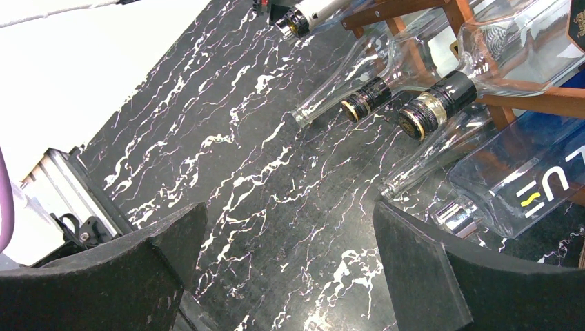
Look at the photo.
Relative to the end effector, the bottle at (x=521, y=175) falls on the right.
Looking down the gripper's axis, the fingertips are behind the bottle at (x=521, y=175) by 7 centimetres.
